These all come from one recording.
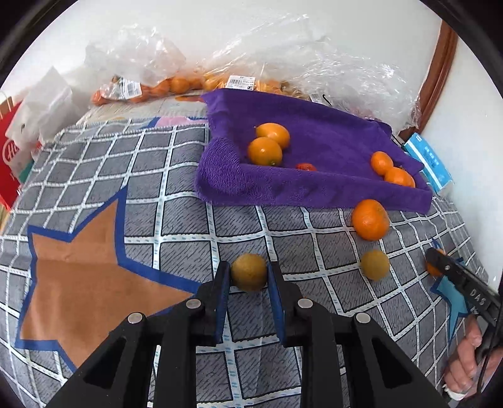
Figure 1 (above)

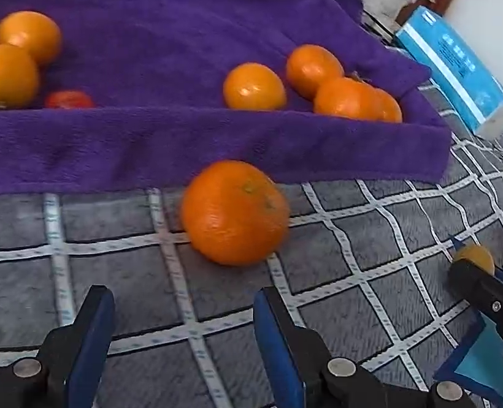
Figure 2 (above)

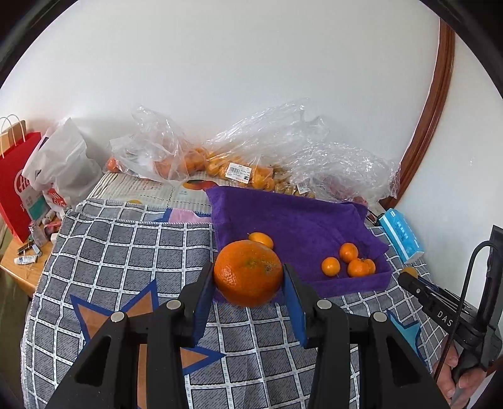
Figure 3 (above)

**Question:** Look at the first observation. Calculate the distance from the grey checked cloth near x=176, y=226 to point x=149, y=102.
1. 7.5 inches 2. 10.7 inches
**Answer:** 2

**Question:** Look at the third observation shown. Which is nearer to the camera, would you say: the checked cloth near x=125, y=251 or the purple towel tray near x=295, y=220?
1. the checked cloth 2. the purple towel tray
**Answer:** 1

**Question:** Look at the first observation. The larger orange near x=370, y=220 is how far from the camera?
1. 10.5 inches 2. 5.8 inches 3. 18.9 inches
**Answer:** 2

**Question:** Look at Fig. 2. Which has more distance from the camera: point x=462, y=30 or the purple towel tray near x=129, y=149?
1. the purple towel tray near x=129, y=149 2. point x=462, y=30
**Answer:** 2

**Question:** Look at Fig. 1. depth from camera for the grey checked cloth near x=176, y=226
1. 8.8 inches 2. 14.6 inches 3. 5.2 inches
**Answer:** 3

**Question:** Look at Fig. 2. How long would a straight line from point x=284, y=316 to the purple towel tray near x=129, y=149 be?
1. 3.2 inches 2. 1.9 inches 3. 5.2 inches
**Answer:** 1

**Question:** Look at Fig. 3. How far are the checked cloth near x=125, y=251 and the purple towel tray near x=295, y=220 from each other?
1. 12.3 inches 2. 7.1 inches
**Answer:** 1

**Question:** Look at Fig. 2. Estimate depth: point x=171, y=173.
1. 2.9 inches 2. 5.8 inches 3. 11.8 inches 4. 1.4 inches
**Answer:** 2

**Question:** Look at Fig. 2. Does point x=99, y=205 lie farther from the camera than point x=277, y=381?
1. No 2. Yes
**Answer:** 2

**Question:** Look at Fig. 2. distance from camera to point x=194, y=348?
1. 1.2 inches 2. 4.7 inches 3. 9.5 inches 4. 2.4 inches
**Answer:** 2

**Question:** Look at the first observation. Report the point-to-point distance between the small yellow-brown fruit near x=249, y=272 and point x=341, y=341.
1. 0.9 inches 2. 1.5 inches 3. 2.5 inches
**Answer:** 3

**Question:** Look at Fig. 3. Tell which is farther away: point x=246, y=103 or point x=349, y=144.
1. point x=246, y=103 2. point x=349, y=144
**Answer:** 2

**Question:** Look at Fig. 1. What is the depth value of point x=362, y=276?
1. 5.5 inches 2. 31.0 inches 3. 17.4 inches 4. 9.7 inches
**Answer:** 1

